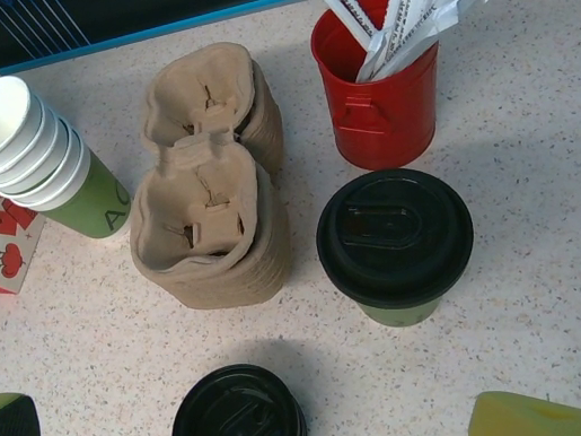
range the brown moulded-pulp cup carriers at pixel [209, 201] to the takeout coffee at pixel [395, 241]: 16.5 cm
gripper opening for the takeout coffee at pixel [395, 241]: 8.4 cm
